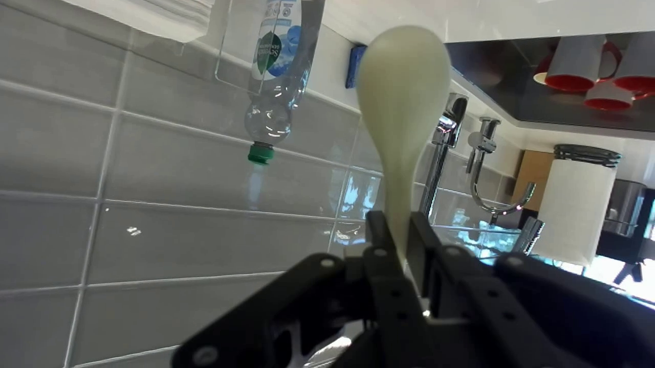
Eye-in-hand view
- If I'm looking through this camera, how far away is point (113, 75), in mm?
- About 419 millimetres.
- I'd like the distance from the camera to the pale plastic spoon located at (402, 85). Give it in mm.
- Roughly 157 millimetres.
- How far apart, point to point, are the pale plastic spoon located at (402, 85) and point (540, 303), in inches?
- Approximately 3.7 inches.
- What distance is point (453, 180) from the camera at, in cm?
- Approximately 97.4 centimetres.
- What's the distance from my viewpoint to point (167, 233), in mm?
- 494 millimetres or so.
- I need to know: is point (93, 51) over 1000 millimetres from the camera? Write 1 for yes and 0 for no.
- 0
